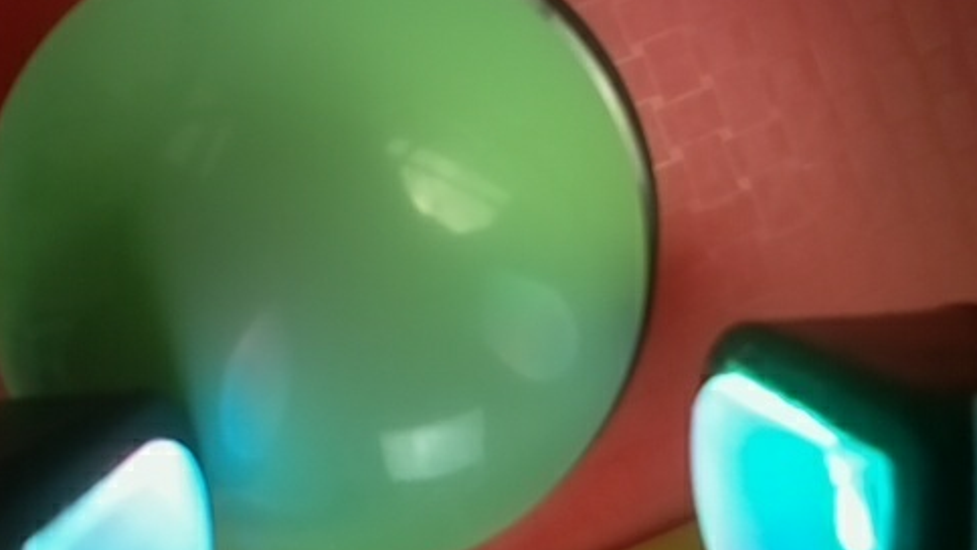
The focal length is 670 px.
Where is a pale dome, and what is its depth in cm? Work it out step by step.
Pixel: (318, 241)
Opposite edges: (68, 16), (586, 450)
Size in the image = sqrt((586 - 68)**2 + (450 - 16)**2) = 676 px
Actual size ~ 6.7 cm
Depth = focal length * actual size / size in the image = 670 * 6.7 / 676 = 6.6 cm
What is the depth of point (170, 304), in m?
0.065
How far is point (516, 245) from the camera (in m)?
0.065
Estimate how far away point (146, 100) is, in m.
0.064
